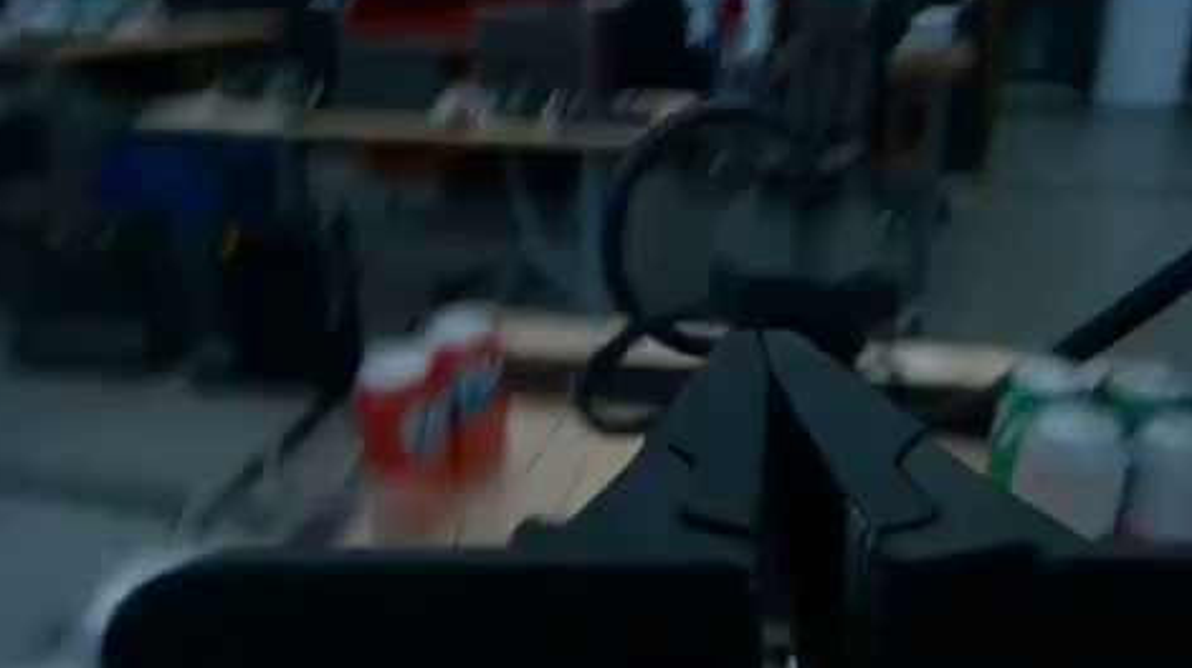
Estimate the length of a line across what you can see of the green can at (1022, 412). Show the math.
Actual size ≈ 8.7 cm
Opposite edges: (990, 451), (1065, 362)
Apparent size = √((1065 − 990)² + (451 − 362)²) = 116 px
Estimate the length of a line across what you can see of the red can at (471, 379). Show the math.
Actual size ≈ 14.1 cm
Opposite edges: (459, 304), (487, 473)
Apparent size = √((487 − 459)² + (473 − 304)²) = 171 px
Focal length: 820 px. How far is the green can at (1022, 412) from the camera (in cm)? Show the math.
Depth = focal length × actual size / apparent size = 820 × 8.7 / 116 = 61.5 cm
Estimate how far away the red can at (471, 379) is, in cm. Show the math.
Depth = focal length × actual size / apparent size = 820 × 14.1 / 171 = 67.6 cm
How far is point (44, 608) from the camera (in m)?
1.641
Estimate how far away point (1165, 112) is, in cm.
476.8
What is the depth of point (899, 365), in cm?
83.7
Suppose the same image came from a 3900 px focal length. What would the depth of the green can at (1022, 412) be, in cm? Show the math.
Depth = focal length × actual size / apparent size = 3900 × 8.7 / 116 = 292.5 cm
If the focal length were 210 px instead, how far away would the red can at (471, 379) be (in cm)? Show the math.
Depth = focal length × actual size / apparent size = 210 × 14.1 / 171 = 17.3 cm
